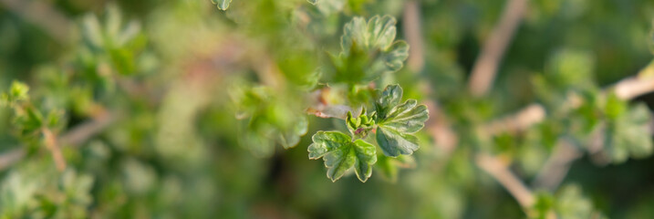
Taking depth into account, the green leaf at pixel (369, 50) and the dark green leaf at pixel (399, 122) are 2.7 centimetres apart.
Taking depth into account, the small sprig at pixel (385, 130) and the brown branch at pixel (506, 179) are 12.3 centimetres apart.
Taking depth into account, pixel (174, 68) and pixel (192, 29) are 2.0 centimetres apart.
Taking depth into account, pixel (333, 87) and pixel (503, 146) are 12.1 centimetres apart.
The distance from the camera to the green leaf at pixel (369, 50) is 22.6 centimetres.
The picture puts the brown branch at pixel (506, 179) at a depth of 31.9 centimetres.
